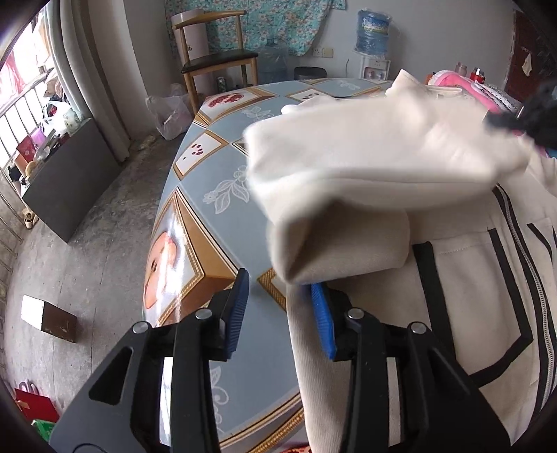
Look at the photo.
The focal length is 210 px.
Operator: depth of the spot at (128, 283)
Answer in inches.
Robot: 24.3 in
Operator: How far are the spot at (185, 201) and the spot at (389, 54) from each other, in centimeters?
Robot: 198.4 cm
